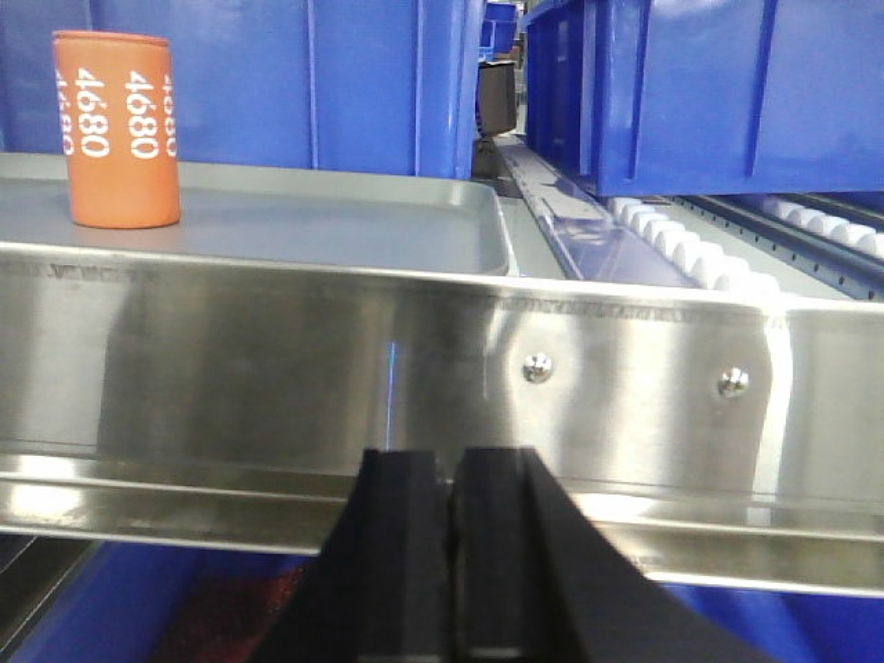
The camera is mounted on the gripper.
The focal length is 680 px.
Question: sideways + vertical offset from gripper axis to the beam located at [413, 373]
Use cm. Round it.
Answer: left: 1 / down: 2

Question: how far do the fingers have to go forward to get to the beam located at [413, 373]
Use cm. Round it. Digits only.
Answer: 9

